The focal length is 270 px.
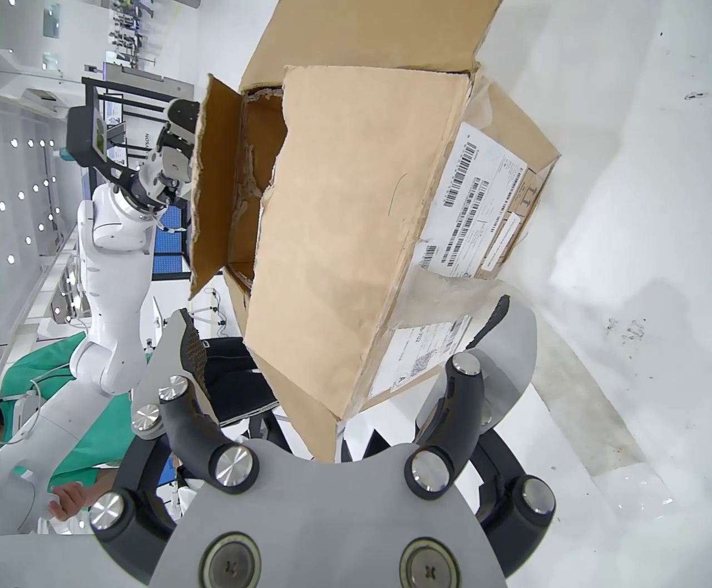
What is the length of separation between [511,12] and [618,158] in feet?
0.56

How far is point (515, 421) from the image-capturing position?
25.4cm

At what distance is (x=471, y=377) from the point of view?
7.3cm

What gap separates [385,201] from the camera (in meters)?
0.15

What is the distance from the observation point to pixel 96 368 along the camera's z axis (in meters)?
0.49

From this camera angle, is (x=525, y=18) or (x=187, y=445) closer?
(x=187, y=445)

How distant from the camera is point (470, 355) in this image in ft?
0.25

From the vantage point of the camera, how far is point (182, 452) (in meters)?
0.06

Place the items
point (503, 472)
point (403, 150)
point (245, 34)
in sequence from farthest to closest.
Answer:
point (245, 34), point (403, 150), point (503, 472)

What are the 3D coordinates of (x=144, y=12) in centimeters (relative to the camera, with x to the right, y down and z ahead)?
(-264.6, -376.1, 323.8)

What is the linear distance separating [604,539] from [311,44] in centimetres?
48.1

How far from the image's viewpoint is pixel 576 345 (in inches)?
8.31

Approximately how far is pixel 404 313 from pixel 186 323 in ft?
0.42

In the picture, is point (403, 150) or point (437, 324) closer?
point (403, 150)

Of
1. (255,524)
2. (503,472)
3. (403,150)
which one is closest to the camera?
(255,524)

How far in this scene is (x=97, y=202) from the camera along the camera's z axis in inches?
15.96

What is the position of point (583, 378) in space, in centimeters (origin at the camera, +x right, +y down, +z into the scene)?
(20.3, 7.5, 20.9)

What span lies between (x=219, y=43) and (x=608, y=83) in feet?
12.82

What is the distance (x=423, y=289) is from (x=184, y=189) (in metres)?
0.35

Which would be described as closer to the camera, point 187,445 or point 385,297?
point 187,445

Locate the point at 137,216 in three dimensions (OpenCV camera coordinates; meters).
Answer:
(-0.310, -0.110, 0.402)

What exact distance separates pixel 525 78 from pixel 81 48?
5725 mm

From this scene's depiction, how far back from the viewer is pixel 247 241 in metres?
0.41
